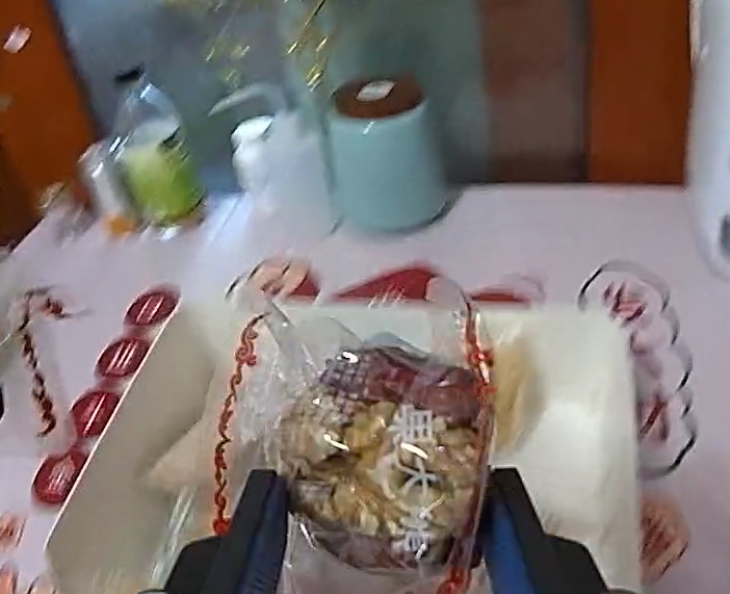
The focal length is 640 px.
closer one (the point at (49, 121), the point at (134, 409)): The point at (134, 409)
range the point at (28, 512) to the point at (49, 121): 52.6 centimeters
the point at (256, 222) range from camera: 69.2 centimeters
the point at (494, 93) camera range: 65.7 centimeters
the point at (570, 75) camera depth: 61.5 centimeters
